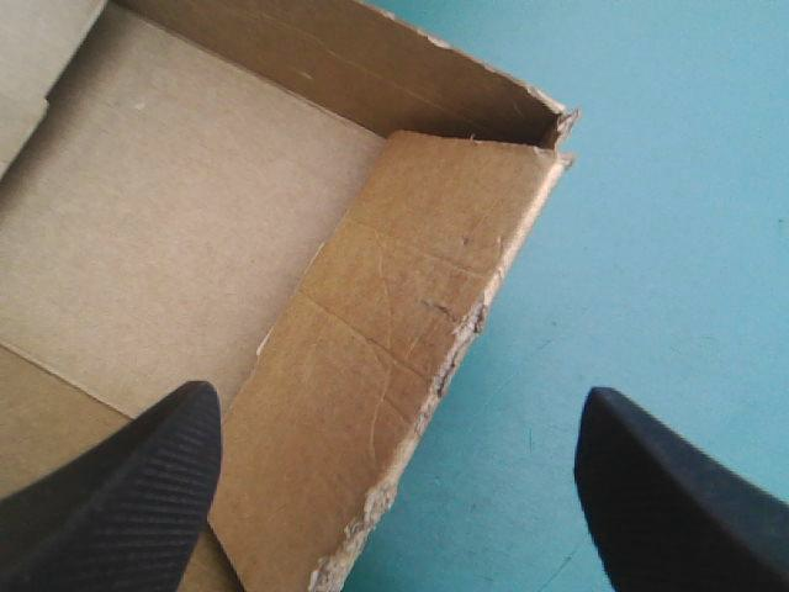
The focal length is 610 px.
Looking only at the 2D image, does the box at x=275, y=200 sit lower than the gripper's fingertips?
No.
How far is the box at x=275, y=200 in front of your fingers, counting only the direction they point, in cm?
18cm.
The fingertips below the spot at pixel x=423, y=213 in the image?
Yes.
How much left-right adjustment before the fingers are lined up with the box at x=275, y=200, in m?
Left by 0.06m.
